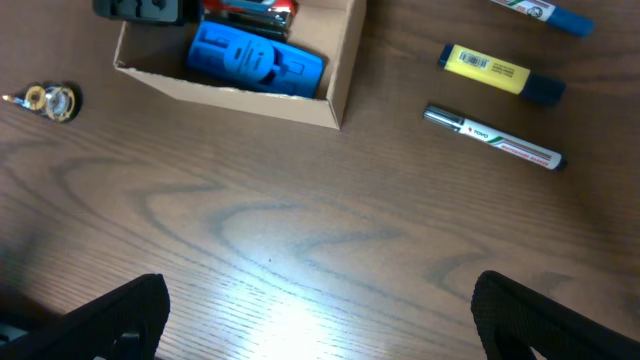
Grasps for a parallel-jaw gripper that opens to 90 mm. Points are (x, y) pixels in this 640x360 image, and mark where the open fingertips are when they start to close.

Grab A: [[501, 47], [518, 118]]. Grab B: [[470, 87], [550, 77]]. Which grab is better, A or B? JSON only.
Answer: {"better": "A", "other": "slips"}

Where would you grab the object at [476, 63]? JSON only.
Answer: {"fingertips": [[486, 97], [504, 57]]}

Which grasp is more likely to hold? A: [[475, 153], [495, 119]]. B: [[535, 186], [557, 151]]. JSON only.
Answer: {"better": "A", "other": "off_balance"}

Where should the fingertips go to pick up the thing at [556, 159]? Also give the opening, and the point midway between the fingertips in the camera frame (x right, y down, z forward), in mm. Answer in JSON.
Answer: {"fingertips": [[483, 155], [498, 122]], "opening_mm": 36, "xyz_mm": [171, -39, 318]}

